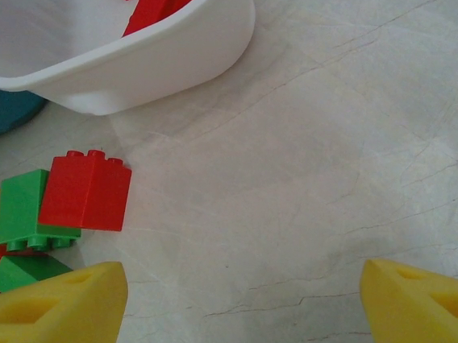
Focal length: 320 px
1. Someone sharing the camera's viewpoint is told to glance toward the red lego near (x=85, y=193). With 12 o'clock straight ahead, should they glance nearer 9 o'clock or 3 o'clock?
A: 9 o'clock
B: 3 o'clock
A
2. Say the white container near (x=56, y=18) is blown leftward. Does it drift toward the middle or the edge of the image?
A: the middle
B: the edge
B
